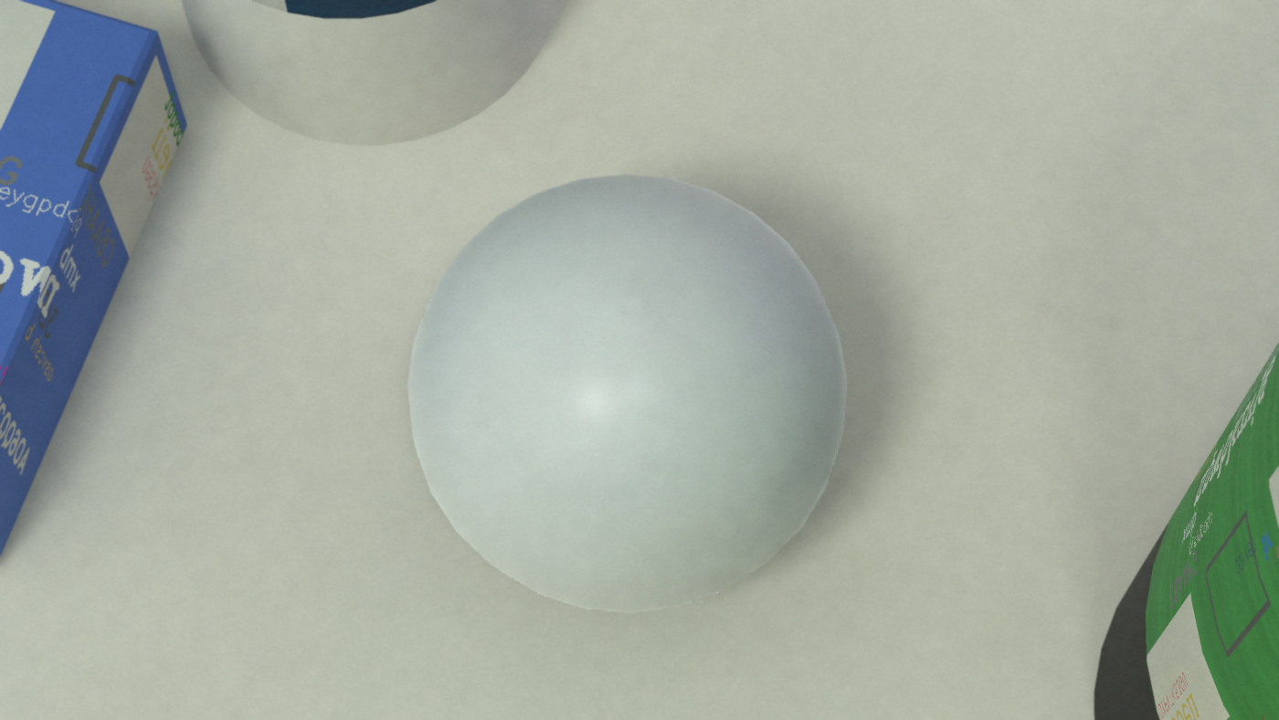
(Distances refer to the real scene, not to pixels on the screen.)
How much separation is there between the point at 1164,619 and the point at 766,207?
10.6cm

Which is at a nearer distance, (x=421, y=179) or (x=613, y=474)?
(x=613, y=474)

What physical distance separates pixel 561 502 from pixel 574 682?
50 millimetres

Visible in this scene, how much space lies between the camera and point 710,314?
13.49 inches

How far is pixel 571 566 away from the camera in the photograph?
35.0cm

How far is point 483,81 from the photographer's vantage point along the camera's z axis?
41.0cm

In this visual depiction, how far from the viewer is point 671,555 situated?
0.348 m

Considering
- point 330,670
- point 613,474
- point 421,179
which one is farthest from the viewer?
point 421,179

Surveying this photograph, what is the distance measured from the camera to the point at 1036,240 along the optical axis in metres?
0.411

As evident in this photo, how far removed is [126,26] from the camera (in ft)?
1.270

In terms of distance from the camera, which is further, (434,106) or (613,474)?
(434,106)

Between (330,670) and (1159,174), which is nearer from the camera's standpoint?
(330,670)

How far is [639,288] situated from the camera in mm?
342

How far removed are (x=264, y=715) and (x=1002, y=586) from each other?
108 millimetres

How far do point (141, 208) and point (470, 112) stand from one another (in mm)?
53

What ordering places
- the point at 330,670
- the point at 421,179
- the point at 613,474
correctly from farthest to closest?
the point at 421,179
the point at 330,670
the point at 613,474

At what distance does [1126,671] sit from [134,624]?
14.0 cm

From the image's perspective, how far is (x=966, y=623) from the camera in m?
0.388

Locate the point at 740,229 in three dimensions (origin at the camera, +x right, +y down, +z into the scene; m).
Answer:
(0.013, -0.017, 0.354)

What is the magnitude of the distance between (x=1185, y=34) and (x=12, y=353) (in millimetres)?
188

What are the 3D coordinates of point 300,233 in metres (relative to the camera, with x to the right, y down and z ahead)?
(-0.052, -0.019, 0.410)

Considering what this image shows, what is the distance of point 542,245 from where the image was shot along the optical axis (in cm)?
34.8

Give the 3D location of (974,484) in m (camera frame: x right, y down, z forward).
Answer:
(0.049, 0.018, 0.396)
